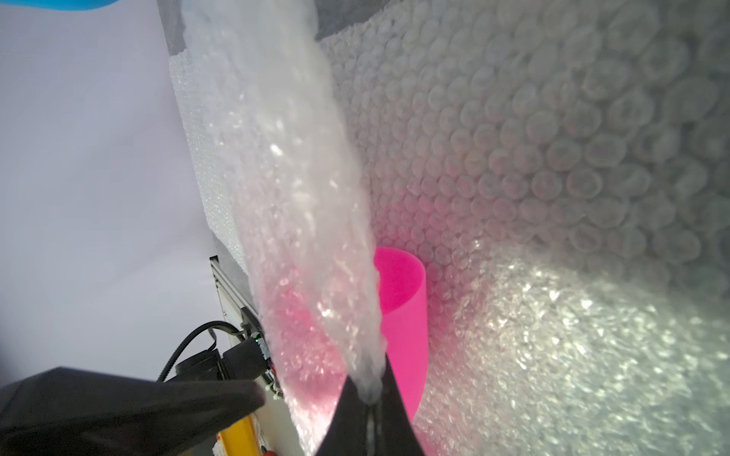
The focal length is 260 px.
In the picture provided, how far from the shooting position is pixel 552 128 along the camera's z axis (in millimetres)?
93

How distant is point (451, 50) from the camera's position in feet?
0.361

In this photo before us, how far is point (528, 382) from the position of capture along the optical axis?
0.409 ft

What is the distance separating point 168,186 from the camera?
0.541 metres

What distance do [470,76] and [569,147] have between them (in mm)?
46

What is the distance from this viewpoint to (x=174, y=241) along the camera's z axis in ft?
1.892

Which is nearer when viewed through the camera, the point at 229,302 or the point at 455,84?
the point at 455,84

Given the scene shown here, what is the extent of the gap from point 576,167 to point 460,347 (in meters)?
0.105

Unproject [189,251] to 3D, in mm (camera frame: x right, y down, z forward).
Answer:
(-417, 65, 599)

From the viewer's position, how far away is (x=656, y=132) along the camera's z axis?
0.248 feet

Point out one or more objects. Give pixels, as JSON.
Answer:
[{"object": "hot pink wine glass", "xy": [403, 315]}]

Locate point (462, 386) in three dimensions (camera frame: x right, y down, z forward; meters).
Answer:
(0.058, 0.094, 0.156)

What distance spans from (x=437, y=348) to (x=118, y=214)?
2.101ft

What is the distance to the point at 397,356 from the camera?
0.368 ft

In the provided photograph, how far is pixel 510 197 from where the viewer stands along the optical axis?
0.109 m

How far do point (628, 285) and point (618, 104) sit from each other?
0.188 feet

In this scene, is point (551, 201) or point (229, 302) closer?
point (551, 201)

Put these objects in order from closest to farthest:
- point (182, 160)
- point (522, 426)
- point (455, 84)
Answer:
point (455, 84), point (522, 426), point (182, 160)
